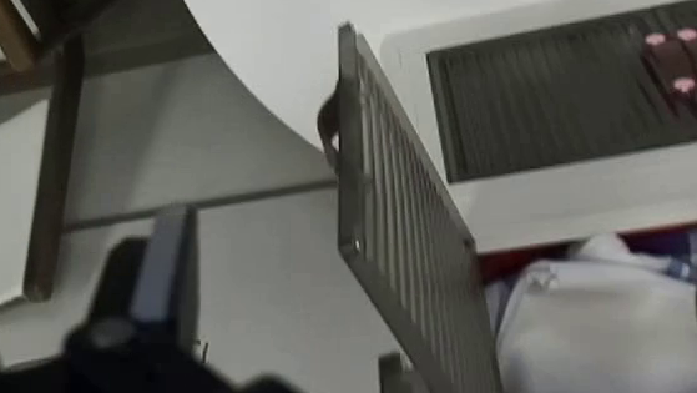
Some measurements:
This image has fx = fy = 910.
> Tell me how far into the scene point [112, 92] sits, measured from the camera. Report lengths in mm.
1510
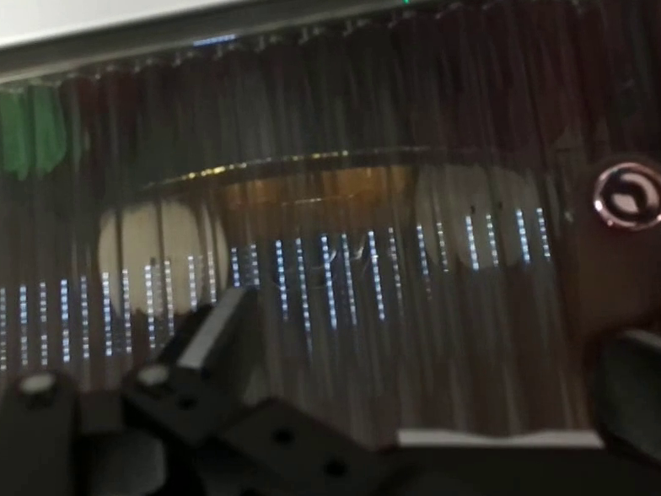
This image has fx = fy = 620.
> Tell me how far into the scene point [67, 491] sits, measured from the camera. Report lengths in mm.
83
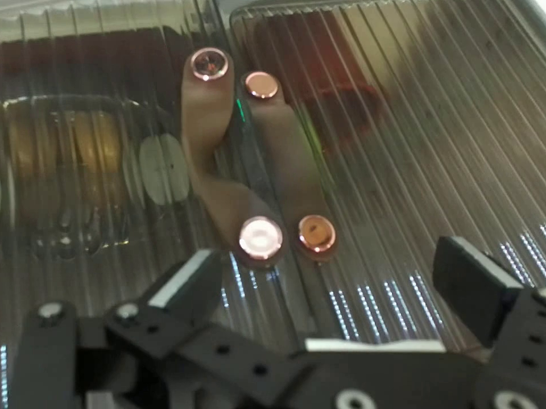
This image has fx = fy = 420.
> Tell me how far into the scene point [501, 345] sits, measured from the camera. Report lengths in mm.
94
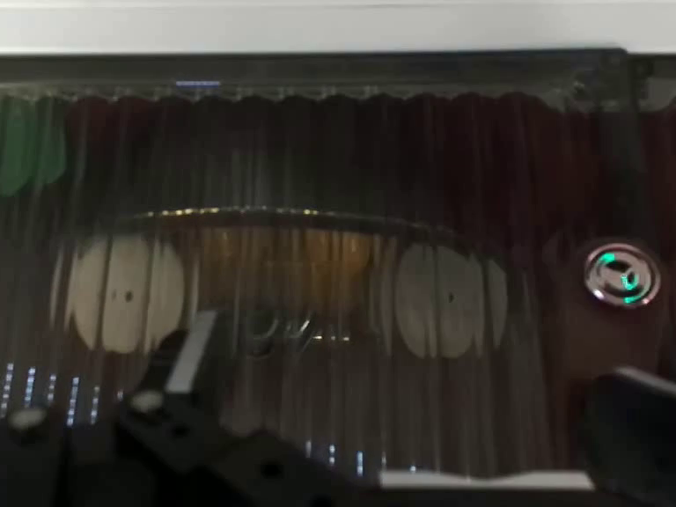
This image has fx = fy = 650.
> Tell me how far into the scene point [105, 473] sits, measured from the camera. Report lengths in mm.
91
